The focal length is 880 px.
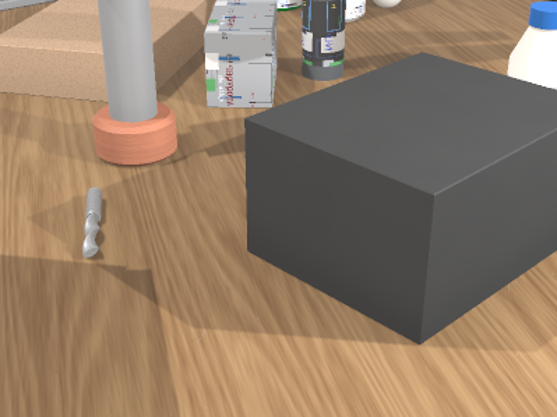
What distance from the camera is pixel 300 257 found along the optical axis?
564 mm

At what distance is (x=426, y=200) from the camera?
470 millimetres

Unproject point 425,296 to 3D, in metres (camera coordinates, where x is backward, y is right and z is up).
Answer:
(-0.495, 0.082, -0.050)

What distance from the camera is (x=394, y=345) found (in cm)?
51.3

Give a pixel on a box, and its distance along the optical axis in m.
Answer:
[240, 53], 0.810 m

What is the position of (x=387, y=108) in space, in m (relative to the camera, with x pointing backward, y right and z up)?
(-0.570, 0.070, 0.065)

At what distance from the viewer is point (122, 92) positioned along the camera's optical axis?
705 mm

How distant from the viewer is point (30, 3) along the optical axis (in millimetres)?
1145

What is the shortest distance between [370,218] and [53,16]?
0.558 m

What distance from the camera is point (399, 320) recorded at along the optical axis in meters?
0.516

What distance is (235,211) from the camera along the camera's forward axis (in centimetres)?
65.6

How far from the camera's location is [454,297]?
0.521 metres
